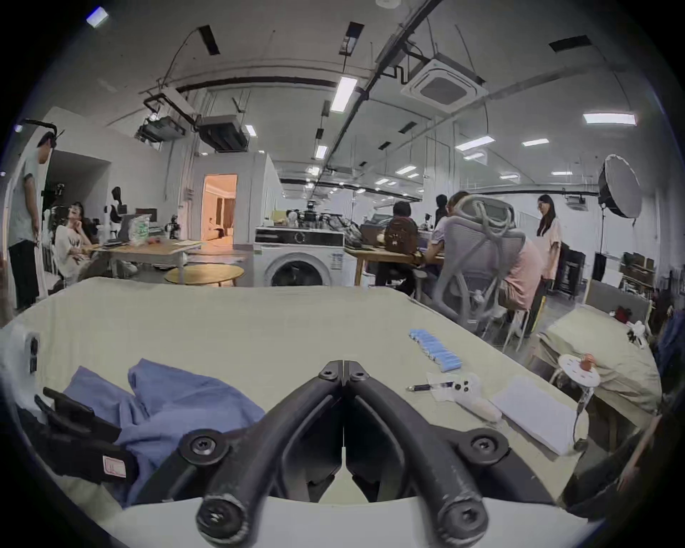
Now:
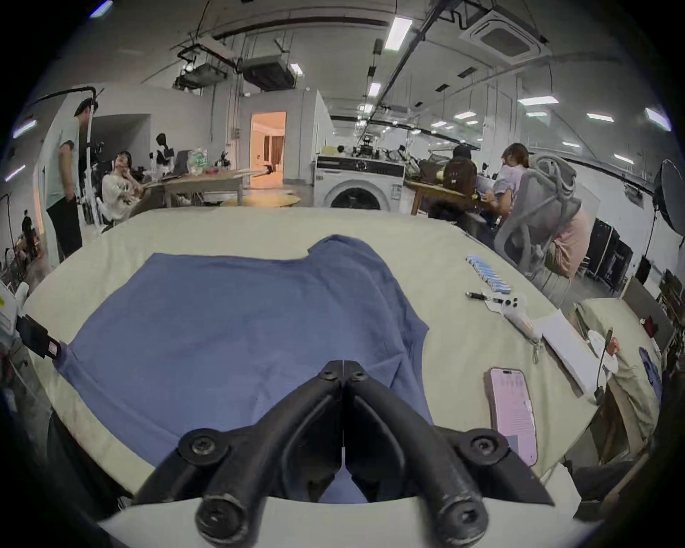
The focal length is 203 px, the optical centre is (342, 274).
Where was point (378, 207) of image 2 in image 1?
[319, 278]
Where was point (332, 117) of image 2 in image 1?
[282, 180]
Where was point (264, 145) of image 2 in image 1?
[217, 208]
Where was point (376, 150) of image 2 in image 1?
[320, 216]
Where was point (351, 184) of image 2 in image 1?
[291, 257]
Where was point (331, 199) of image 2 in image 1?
[271, 273]
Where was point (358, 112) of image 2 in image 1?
[307, 175]
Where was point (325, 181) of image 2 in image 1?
[264, 256]
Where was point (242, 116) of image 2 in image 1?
[196, 177]
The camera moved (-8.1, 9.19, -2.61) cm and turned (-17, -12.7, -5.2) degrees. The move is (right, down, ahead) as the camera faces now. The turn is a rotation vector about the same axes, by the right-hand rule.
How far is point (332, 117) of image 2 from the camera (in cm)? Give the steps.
In image 1: (282, 180)
Lens distortion: too large to triangulate
Estimated depth ≈ 589.1 cm
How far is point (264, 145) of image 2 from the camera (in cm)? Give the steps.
In image 1: (217, 208)
Lens distortion: too large to triangulate
Estimated depth ≈ 513.5 cm
